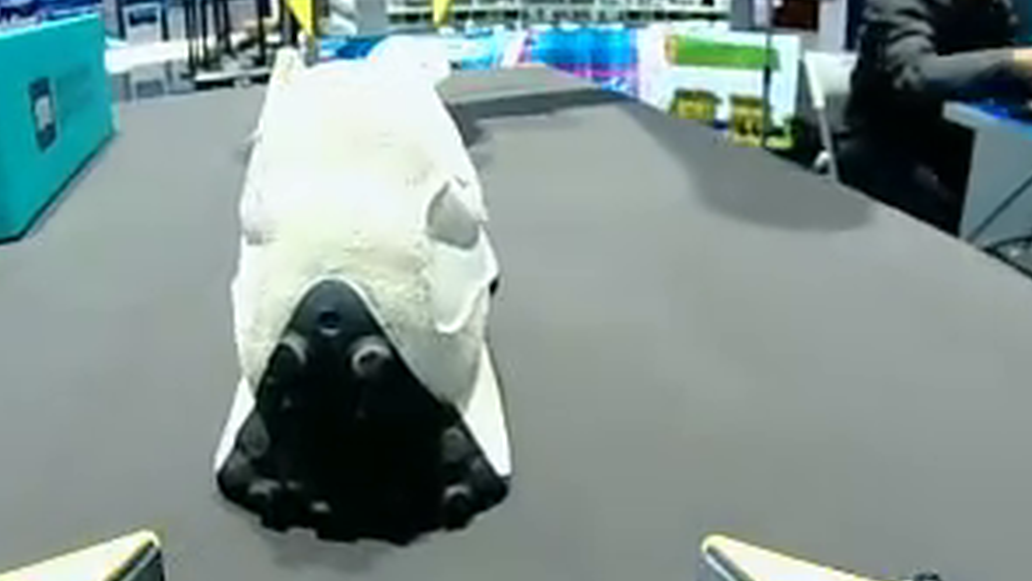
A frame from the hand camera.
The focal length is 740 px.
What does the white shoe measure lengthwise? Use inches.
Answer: 5.2
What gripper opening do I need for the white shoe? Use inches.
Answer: 2.7
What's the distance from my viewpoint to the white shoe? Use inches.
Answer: 7.1
